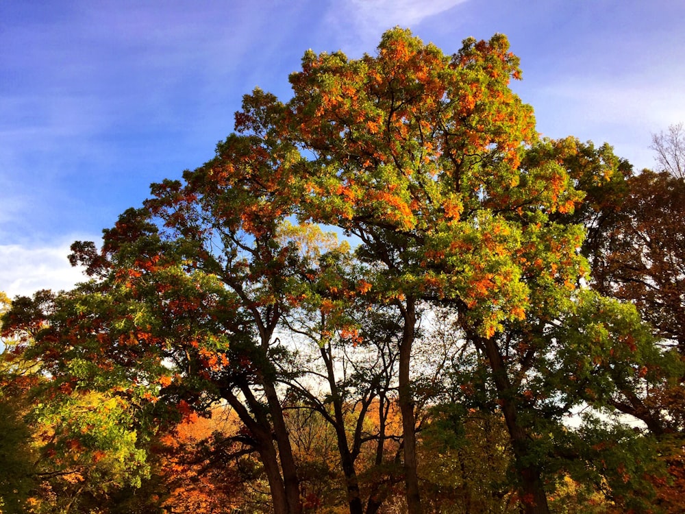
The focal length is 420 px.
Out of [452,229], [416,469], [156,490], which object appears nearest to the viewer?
[452,229]

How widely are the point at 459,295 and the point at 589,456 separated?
4.43 m

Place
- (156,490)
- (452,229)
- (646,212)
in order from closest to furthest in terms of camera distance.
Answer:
(452,229) → (646,212) → (156,490)

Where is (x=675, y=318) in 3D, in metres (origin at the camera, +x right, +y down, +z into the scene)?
(10.27, 1.89, 13.10)

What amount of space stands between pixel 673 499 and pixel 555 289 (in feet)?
19.0

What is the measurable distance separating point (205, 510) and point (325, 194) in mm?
19065

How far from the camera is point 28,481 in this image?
49.6 ft

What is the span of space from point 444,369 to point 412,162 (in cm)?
654

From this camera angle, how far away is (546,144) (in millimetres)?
13086

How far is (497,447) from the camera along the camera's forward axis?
523 inches

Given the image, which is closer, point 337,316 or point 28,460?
point 337,316

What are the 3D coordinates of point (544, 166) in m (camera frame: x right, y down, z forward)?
(5.12, -2.30, 10.73)

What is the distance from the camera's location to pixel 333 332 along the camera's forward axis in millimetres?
10648

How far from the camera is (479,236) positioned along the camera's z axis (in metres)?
9.05

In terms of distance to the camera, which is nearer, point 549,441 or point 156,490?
point 549,441

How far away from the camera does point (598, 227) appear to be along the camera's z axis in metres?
14.4

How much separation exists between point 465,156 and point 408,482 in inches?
354

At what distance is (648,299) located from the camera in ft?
44.0

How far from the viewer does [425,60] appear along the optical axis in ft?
34.7

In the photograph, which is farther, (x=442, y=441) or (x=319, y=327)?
(x=319, y=327)

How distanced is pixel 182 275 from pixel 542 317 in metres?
8.93

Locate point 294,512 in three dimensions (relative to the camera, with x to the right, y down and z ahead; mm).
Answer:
(-1403, 7541, 12508)

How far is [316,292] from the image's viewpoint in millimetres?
10844
